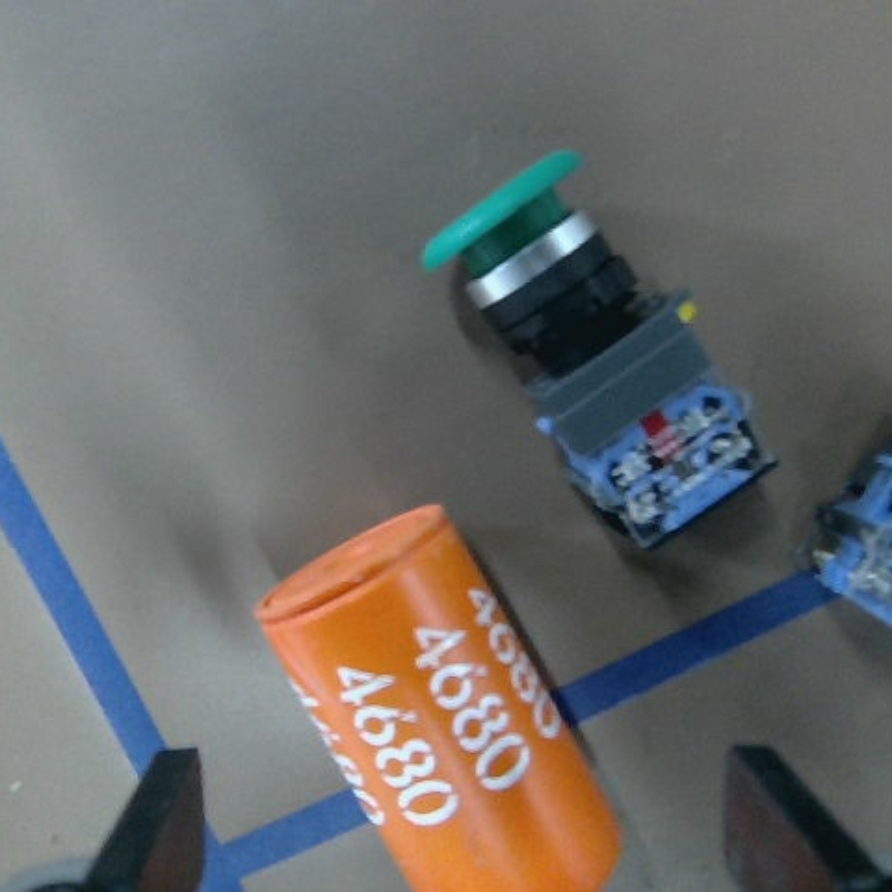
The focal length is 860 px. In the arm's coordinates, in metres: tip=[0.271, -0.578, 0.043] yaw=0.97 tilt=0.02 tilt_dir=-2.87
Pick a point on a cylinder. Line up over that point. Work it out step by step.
Cylinder: pixel (422, 692)
Going straight down, the gripper lands at: (466, 751)
Error right in the image ≈ -0.008 m
Error up in the image ≈ 0.012 m
Image right, in the arm's axes = (cos(yaw), sin(yaw)) = (cos(0.97), sin(0.97)) = (0.565, 0.825)
Image up, in the arm's axes = (-sin(yaw), cos(yaw)) = (-0.825, 0.565)
Move = error right * image right + error up * image up = -0.008 * (0.565, 0.825) + 0.012 * (-0.825, 0.565) = (-0.014, 0.000) m
Target = tip + move = (0.271, -0.578) + (-0.014, 0.000) = (0.257, -0.578) m
Length of the move = sqrt((-0.014)^2 + 0.000^2) = 0.014 m
Already lined up (within 0.02 m)? 0.014 < 0.02, so yes
